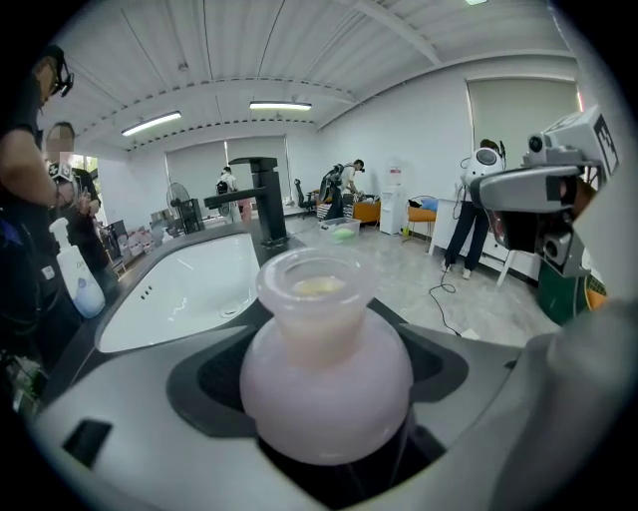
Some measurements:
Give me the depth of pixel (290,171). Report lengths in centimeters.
407.9
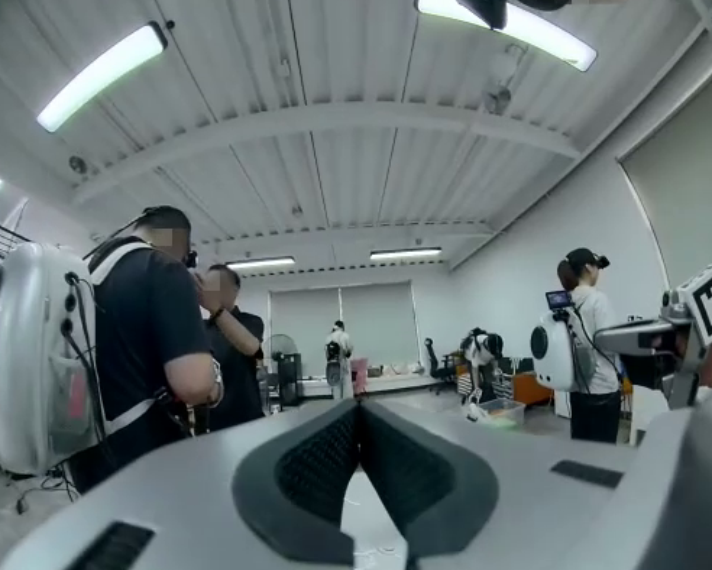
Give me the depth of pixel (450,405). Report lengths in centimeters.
313.2
